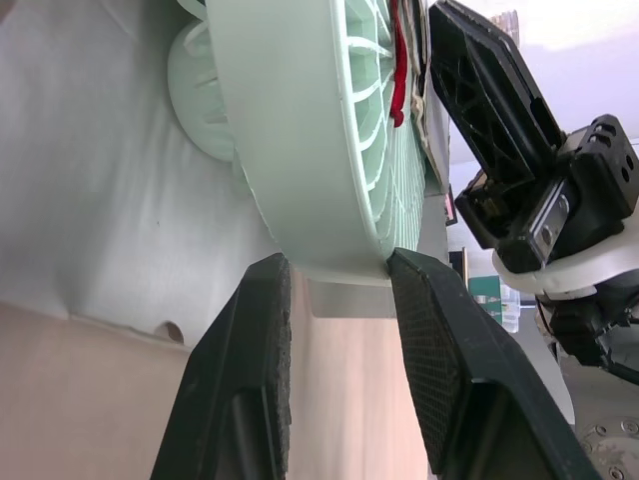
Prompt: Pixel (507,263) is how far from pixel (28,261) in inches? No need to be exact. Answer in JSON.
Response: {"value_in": 6}

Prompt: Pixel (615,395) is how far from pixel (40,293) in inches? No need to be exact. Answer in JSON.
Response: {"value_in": 9}

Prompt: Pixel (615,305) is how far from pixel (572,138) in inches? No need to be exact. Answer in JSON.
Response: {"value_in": 3}

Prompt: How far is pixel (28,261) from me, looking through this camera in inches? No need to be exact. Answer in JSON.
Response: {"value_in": 4}

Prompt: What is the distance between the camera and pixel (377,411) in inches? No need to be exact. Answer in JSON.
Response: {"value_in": 14}

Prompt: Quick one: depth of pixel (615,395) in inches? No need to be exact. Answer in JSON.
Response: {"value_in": 7}

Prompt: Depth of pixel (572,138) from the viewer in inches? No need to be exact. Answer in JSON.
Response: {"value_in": 6}

